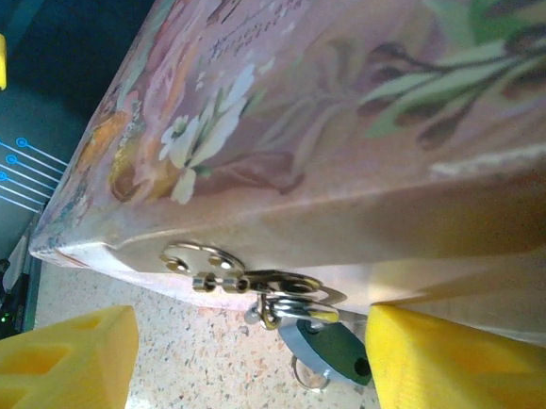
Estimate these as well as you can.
Across and up/down, how far is the small teal padlock at pixel (324,347) from where the TCP is pointing?
Answer: Right by 2.0 cm / down by 1.3 cm.
